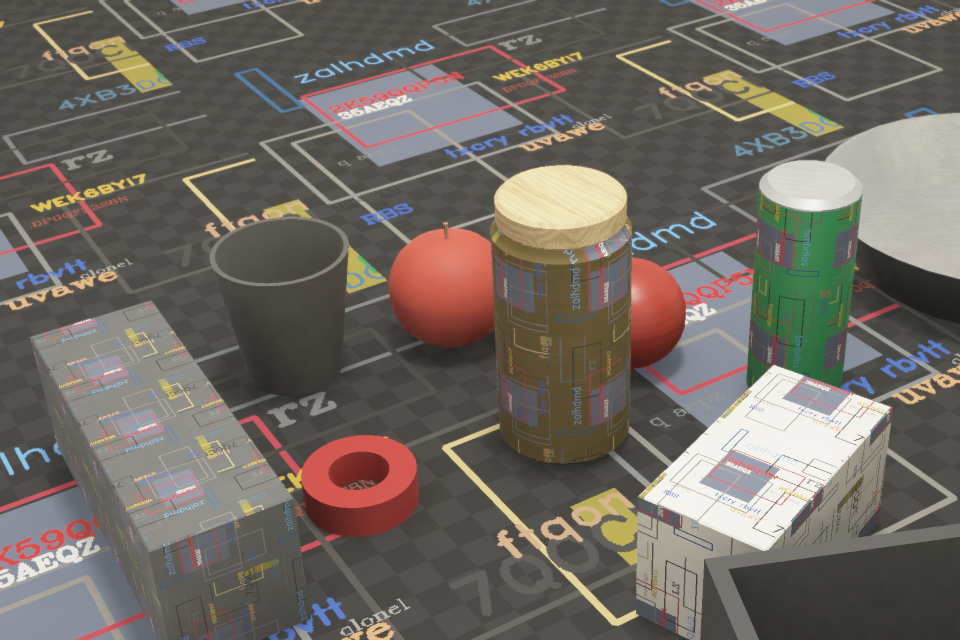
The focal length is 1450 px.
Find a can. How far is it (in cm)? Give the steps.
Location: (803, 270)
Edge pixels: (753, 272), (852, 279)
Apparent size = √((852 − 753)² + (279 − 272)²) = 99 px
Actual size ≈ 5.1 cm
Distance = focal length × actual size / apparent size = 1450 × 5.1 / 99 = 74.7 cm
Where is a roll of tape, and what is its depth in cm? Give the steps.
Location: (364, 503)
Edge pixels: (303, 491), (417, 481)
Apparent size = √((417 − 303)² + (491 − 481)²) = 114 px
Actual size ≈ 5.8 cm
Distance = focal length × actual size / apparent size = 1450 × 5.8 / 114 = 73.8 cm
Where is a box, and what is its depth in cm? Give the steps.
Location: (759, 488)
Edge pixels: (646, 618), (871, 400)
Apparent size = √((871 − 646)² + (618 − 400)²) = 313 px
Actual size ≈ 14.9 cm
Distance = focal length × actual size / apparent size = 1450 × 14.9 / 313 = 69.0 cm
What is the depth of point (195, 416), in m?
0.704
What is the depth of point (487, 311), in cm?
85.0
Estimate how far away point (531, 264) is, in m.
0.710
